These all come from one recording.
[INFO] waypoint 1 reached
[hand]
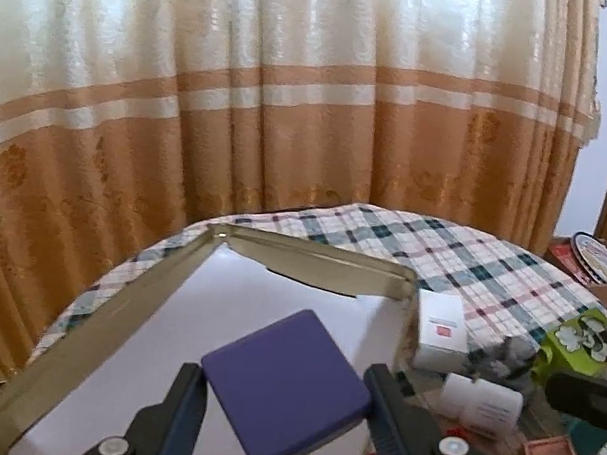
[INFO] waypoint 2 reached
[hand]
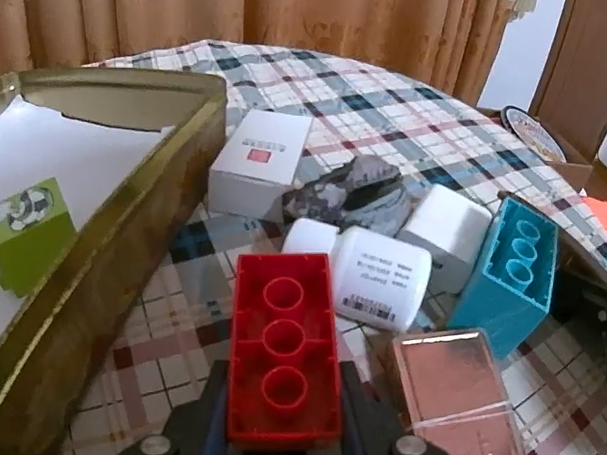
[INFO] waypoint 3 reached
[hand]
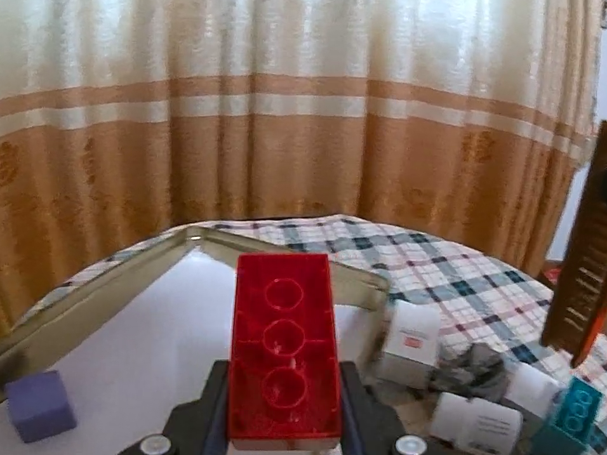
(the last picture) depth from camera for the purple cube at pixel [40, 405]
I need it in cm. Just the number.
18.5

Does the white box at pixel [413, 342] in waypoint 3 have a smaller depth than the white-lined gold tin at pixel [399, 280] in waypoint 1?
yes

